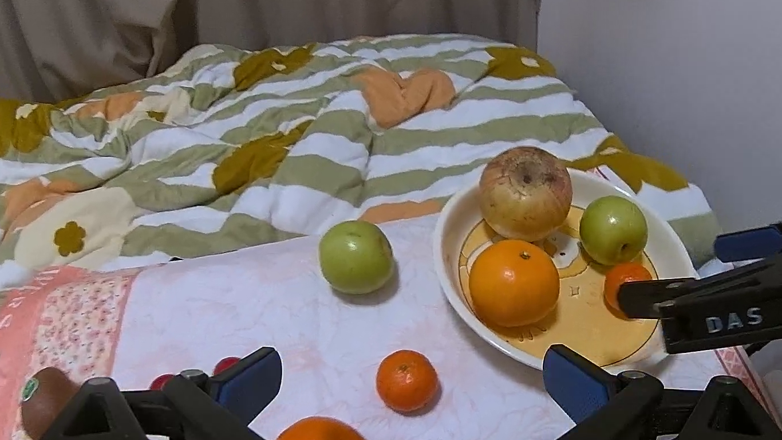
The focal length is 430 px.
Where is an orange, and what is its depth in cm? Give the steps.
Location: (513, 280)
Edges: (469, 290), (558, 274)
Size in pixels = √((558 − 469)² + (290 − 274)²) = 90 px
Real size ≈ 5.8 cm
Depth = focal length × real size ÷ size in pixels = 430 × 5.8 ÷ 90 = 27.7 cm
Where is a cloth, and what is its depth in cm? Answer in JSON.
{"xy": [227, 150], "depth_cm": 74.7}
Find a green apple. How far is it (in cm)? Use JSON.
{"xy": [612, 228], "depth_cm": 29.0}
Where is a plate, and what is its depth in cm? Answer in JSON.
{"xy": [580, 321], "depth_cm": 28.3}
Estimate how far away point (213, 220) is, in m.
0.633
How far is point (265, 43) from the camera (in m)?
1.229
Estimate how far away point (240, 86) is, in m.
0.969
